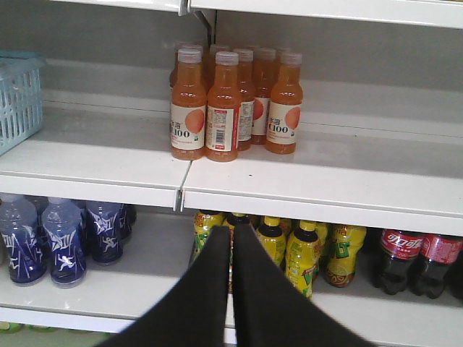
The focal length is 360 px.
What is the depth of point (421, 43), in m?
0.78
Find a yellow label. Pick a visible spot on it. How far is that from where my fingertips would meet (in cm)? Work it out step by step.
Where the fingertips would meet: pixel (229, 251), depth ≈ 12.0 cm
Yellow label: pixel (302, 254), depth ≈ 69.2 cm
Ahead = object depth - fingertip depth = 69.2 - 12.0 = 57.2 cm
Right of the fingertips ≈ 14.1 cm
Down from the fingertips ≈ 14.8 cm
Distance = sqrt(ahead^2 + right^2 + down^2) = sqrt(57.2^2 + 14.1^2 + 14.8^2) = 60.7 cm
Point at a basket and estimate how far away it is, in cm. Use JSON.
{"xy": [19, 81], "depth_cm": 65.1}
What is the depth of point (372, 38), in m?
0.79
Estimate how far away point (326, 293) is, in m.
0.80
